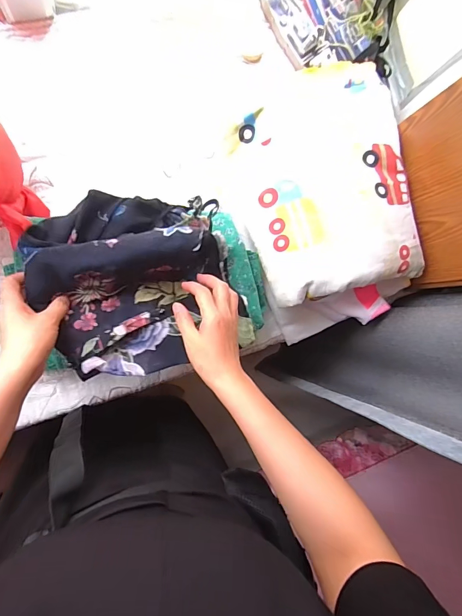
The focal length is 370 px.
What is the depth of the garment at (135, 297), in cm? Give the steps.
Opposite edges: (24, 278), (227, 278)
Real size ~ 26.8 cm
Apparent size = 227 - 24 = 203 px
Depth = focal length * real size / apparent size = 370 * 26.8 / 203 = 48.8 cm
